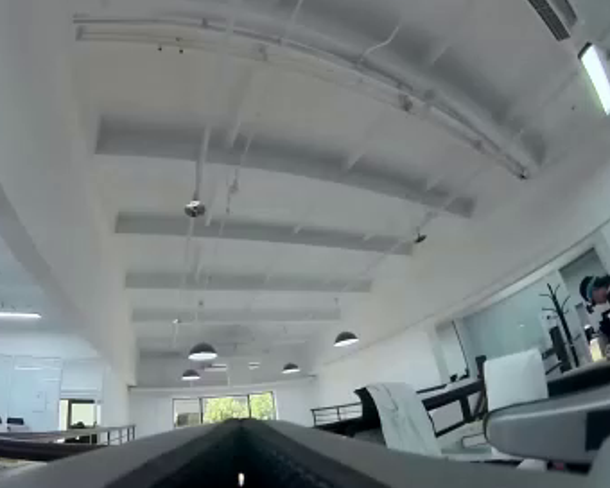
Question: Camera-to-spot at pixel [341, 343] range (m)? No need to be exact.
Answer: 5.4 m

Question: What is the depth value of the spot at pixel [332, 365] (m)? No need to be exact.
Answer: 6.6 m

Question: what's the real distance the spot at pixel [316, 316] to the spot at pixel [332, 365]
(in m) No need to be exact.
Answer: 1.5 m

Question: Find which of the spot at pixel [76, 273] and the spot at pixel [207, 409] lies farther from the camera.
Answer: The spot at pixel [207, 409]

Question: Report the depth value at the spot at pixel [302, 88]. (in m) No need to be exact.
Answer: 2.4 m

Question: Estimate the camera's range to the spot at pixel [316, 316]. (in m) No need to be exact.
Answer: 6.3 m

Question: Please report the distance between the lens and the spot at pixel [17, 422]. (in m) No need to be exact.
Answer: 2.4 m

